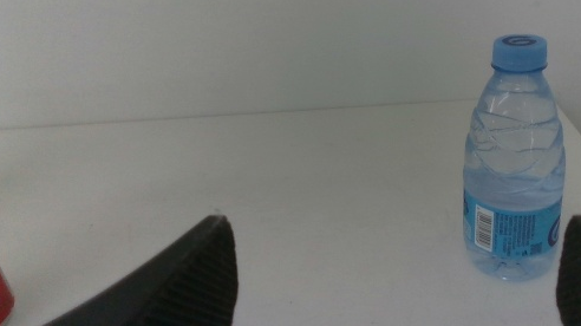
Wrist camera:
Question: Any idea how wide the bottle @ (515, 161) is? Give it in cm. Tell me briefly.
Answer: About 6.1 centimetres across.

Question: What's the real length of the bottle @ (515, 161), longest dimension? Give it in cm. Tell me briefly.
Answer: About 16.5 centimetres, I think.

